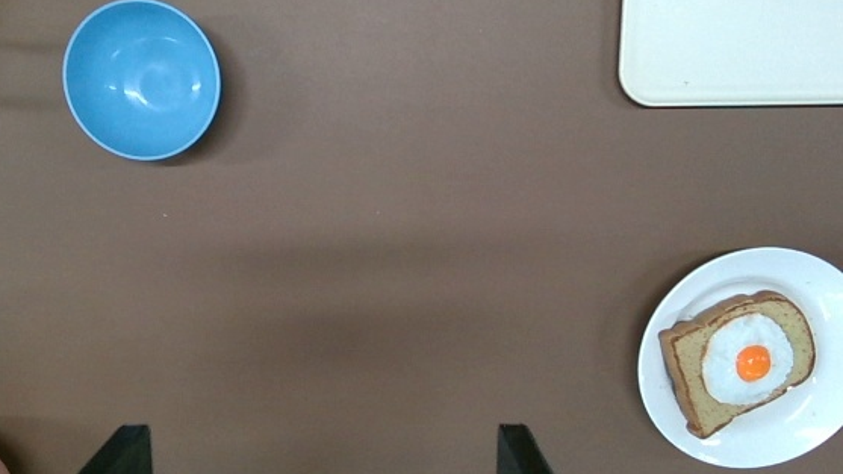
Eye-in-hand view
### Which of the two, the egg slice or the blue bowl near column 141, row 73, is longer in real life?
The blue bowl.

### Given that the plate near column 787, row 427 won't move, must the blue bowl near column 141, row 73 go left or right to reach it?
Right.

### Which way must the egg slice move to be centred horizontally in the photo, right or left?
Left.

